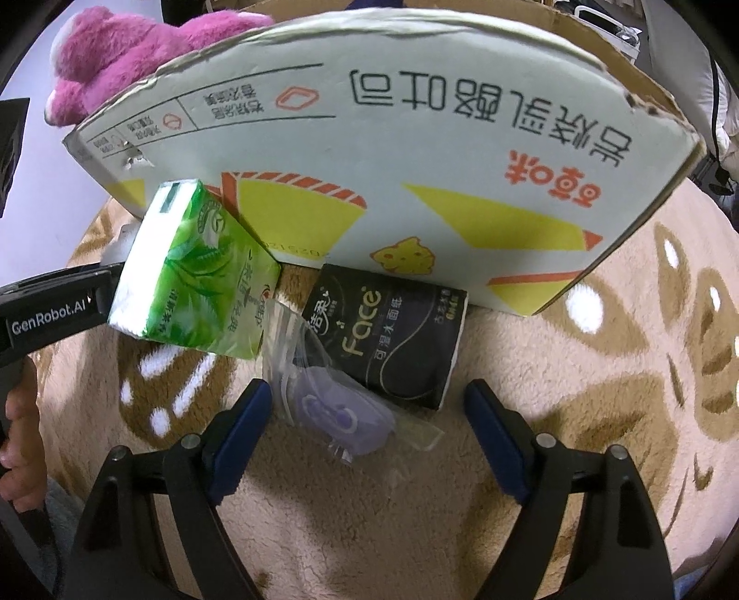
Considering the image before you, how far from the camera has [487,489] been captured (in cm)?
9.8

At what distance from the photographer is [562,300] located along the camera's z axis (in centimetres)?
12.4

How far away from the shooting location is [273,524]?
10.1cm

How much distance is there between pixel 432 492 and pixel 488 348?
2.73 inches

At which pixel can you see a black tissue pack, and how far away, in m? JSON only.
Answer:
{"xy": [387, 341], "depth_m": 0.104}

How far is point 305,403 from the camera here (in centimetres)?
10.0

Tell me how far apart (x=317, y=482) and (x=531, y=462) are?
90 mm

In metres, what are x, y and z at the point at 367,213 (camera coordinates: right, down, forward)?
(0.000, -0.028, 0.083)

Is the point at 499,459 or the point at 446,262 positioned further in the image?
the point at 446,262

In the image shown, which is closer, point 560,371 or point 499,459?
point 499,459

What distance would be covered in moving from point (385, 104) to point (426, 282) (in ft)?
0.262

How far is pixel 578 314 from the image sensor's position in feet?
0.393

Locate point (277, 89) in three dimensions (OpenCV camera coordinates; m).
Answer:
(-0.019, -0.045, 0.044)

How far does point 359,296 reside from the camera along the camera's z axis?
113mm

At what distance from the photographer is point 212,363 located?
134mm

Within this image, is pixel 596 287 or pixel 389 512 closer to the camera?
pixel 389 512

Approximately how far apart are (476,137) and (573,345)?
11.9 centimetres

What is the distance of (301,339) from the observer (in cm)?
10.9
